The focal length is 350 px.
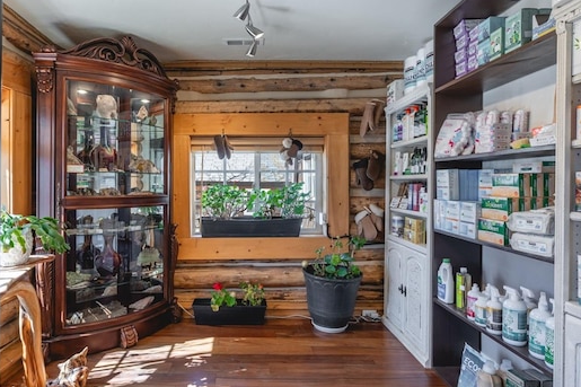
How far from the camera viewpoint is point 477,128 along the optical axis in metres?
2.16

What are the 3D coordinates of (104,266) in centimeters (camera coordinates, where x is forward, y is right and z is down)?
(282, -154, 60)

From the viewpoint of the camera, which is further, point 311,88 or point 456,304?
point 311,88

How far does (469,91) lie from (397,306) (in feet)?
5.91

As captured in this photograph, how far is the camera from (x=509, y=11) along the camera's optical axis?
230 cm

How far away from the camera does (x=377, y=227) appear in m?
3.48

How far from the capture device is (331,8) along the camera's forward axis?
2420 millimetres

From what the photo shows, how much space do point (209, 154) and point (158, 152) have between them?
0.59 metres

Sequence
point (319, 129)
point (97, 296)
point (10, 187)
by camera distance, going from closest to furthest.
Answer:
1. point (10, 187)
2. point (97, 296)
3. point (319, 129)

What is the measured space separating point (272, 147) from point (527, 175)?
2210 millimetres

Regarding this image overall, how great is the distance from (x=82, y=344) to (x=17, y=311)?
0.53 m

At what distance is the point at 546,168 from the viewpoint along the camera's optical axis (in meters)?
1.90

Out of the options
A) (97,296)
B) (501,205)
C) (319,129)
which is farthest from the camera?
(319,129)

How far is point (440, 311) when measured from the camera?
255cm

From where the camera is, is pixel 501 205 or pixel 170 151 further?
pixel 170 151

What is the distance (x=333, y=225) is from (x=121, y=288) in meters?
2.00

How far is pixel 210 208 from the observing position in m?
3.40

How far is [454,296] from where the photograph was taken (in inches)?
96.1

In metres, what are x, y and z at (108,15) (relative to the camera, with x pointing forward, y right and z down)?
(2.42, -1.31, -1.28)

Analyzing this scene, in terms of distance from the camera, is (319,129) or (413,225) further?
(319,129)

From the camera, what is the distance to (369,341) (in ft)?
9.86

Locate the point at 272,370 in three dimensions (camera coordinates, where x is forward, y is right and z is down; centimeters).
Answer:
(248, -13, 123)

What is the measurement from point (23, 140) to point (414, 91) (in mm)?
2951
